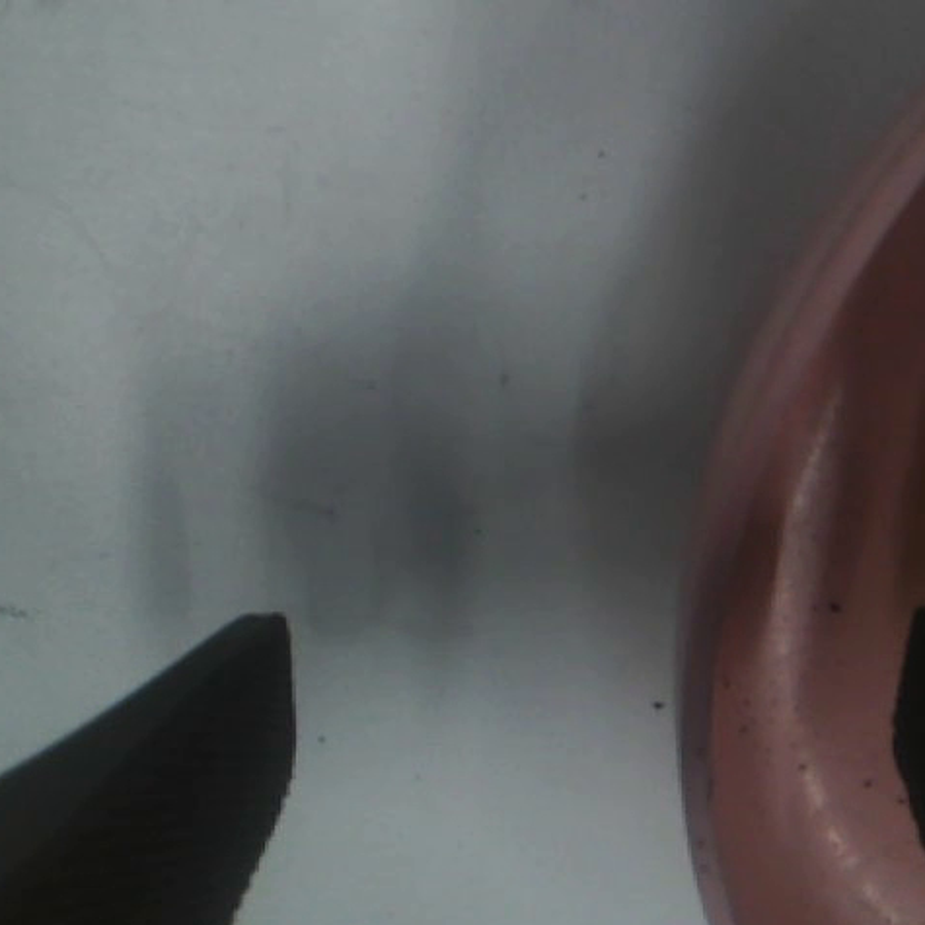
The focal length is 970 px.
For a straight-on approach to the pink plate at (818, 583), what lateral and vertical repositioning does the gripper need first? right 3.1 cm, up 0.5 cm
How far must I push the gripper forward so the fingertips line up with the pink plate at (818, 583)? 1.5 cm
